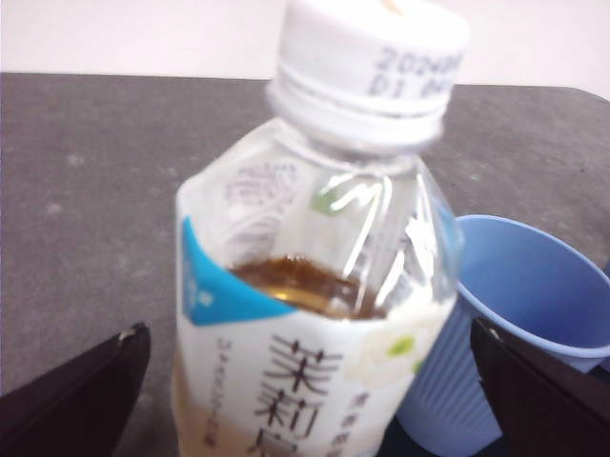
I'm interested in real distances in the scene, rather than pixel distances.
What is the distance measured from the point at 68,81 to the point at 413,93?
0.56m

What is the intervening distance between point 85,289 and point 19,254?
0.192 feet

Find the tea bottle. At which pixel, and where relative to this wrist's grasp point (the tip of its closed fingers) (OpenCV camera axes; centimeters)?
(315, 286), offset (0.0, -1.8, -3.5)

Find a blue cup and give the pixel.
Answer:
(515, 315)

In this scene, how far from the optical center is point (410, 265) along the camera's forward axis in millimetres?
92

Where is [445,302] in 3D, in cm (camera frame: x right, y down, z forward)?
(2.9, 1.6, 9.3)

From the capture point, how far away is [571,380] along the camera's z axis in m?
0.09

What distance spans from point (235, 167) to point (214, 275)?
32 mm

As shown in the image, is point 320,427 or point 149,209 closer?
point 320,427

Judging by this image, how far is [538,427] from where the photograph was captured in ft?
0.30

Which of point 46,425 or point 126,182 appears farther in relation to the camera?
point 126,182

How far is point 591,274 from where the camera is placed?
203 mm

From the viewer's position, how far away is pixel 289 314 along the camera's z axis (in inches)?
3.07

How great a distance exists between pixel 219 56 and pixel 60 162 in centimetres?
28.0

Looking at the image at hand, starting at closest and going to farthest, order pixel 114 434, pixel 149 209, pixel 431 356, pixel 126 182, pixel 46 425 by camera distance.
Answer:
pixel 46 425
pixel 114 434
pixel 431 356
pixel 149 209
pixel 126 182

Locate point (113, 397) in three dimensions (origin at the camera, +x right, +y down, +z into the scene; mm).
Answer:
(-47, 40, 103)

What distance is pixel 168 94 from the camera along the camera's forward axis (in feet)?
1.80

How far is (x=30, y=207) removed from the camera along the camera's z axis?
13.28 inches

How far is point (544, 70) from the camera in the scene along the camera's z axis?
0.86m
